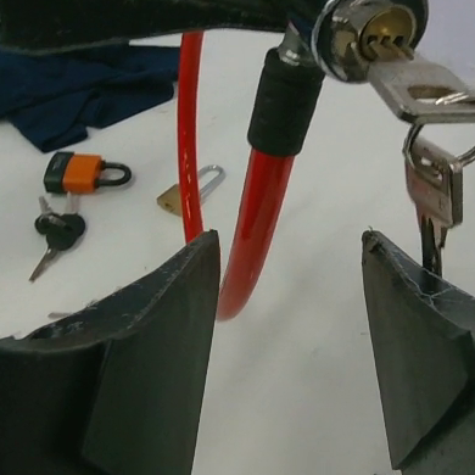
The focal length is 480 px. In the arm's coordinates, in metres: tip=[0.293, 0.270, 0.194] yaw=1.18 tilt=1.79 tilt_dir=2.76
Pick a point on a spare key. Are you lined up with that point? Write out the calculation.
Spare key: at (434, 190)
Going straight down, the gripper lands at: (291, 239)
Gap right in the picture ≈ 0.031 m
Gap up in the picture ≈ -0.024 m (measured in the arm's xy plane; from this camera angle, the point appears above the landing spot)
Picture right, in the arm's axes = (cos(yaw), sin(yaw)) = (cos(1.18), sin(1.18)) = (0.381, 0.925)
Picture up, in the arm's axes = (-sin(yaw), cos(yaw)) = (-0.925, 0.381)
Move = gap right × picture right + gap up × picture up = 0.031 × (0.381, 0.925) + (-0.024) × (-0.925, 0.381) = (0.034, 0.020) m
New position = tip + move = (0.293, 0.270) + (0.034, 0.020) = (0.327, 0.290) m
Distance to move = √(0.034² + 0.020²) = 0.039 m
Lined up (within 0.02 m)? 0.039 ≥ 0.02, so no
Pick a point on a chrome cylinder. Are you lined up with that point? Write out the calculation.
Chrome cylinder: at (370, 20)
Going straight down, the gripper lands at: (291, 239)
Gap right in the picture ≈ 0.013 m
Gap up in the picture ≈ -0.016 m (measured in the arm's xy plane; from this camera angle, the point appears above the landing spot)
Picture right, in the arm's axes = (cos(yaw), sin(yaw)) = (cos(1.18), sin(1.18)) = (0.381, 0.925)
Picture up, in the arm's axes = (-sin(yaw), cos(yaw)) = (-0.925, 0.381)
Move = gap right × picture right + gap up × picture up = 0.013 × (0.381, 0.925) + (-0.016) × (-0.925, 0.381) = (0.020, 0.006) m
New position = tip + move = (0.293, 0.270) + (0.020, 0.006) = (0.313, 0.276) m
Distance to move = √(0.020² + 0.006²) = 0.021 m
Lined up (within 0.02 m)? 0.021 ≥ 0.02, so no
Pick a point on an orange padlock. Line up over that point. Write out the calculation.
Orange padlock: at (84, 172)
Going straight down, the gripper lands at: (291, 239)
Gap right in the picture ≈ -0.185 m
Gap up in the picture ≈ 0.239 m
Picture right, in the arm's axes = (cos(yaw), sin(yaw)) = (cos(1.18), sin(1.18)) = (0.381, 0.925)
Picture up, in the arm's axes = (-sin(yaw), cos(yaw)) = (-0.925, 0.381)
Move = gap right × picture right + gap up × picture up = -0.185 × (0.381, 0.925) + 0.239 × (-0.925, 0.381) = (-0.292, -0.080) m
New position = tip + move = (0.293, 0.270) + (-0.292, -0.080) = (0.001, 0.190) m
Distance to move = √((-0.292)² + (-0.080)²) = 0.303 m
Lined up already (within 0.02 m)? 0.303 ≥ 0.02, so no
